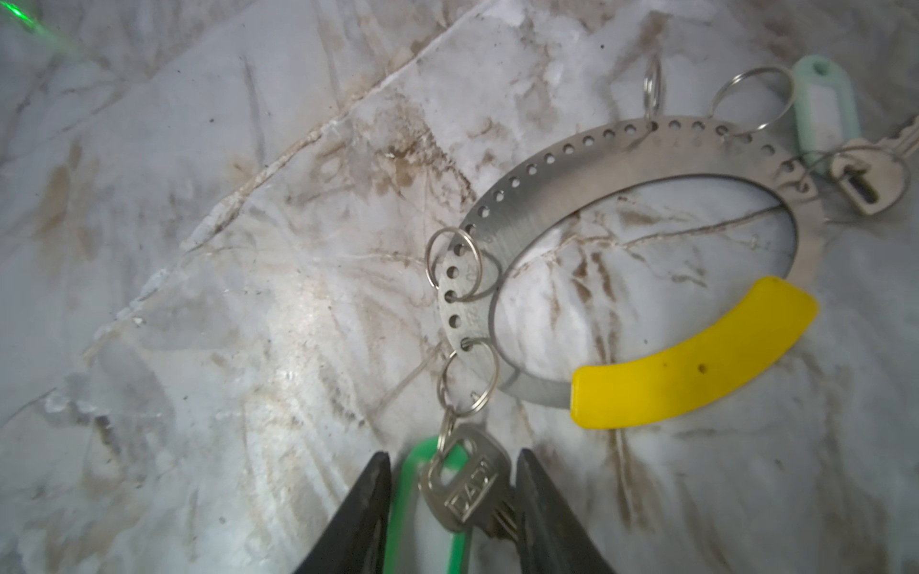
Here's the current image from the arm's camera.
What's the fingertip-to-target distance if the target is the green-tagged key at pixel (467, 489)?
0.9cm
